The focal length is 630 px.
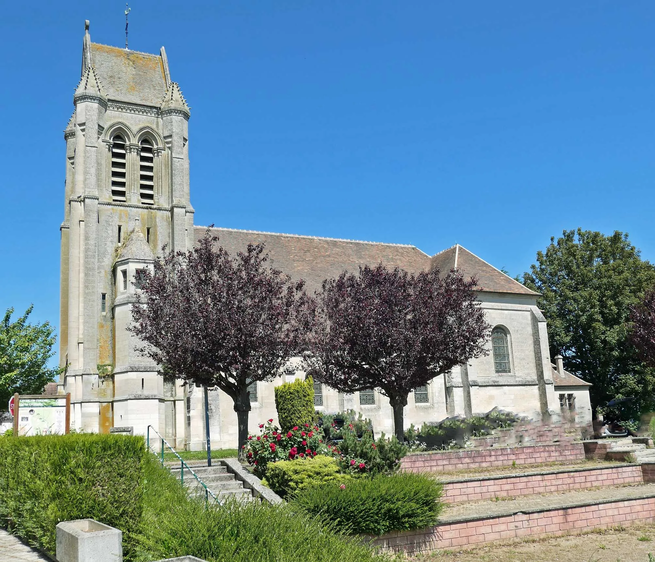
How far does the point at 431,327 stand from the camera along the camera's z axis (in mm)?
19234

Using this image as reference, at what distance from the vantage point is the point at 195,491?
10.4m

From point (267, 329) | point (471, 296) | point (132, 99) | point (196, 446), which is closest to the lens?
point (267, 329)

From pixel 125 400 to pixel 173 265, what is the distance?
1332cm

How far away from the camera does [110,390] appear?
29.5m

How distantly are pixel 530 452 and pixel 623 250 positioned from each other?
28.7m

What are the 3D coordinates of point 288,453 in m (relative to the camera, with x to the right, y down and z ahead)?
(-0.80, 3.59, 13.18)

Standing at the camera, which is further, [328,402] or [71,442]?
[328,402]

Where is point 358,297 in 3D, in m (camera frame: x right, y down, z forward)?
(0.97, 0.50, 19.62)

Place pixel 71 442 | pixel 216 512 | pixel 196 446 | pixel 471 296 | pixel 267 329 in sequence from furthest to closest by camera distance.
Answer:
pixel 196 446
pixel 471 296
pixel 267 329
pixel 71 442
pixel 216 512

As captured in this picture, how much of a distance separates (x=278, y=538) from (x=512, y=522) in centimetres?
596

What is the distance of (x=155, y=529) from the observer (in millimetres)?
7625

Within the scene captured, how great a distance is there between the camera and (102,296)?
30.6 m

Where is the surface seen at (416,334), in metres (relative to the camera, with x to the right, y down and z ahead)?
(2.68, 1.62, 19.11)

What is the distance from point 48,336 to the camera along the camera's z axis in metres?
30.7

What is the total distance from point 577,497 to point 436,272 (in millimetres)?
10021

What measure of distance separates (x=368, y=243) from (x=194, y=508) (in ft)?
103

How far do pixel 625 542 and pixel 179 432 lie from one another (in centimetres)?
2231

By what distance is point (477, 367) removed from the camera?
111 feet

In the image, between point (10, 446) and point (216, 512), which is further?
point (10, 446)

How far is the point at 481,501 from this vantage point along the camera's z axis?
12953 mm

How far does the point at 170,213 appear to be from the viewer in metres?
32.9

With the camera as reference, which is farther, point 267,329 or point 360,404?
point 360,404
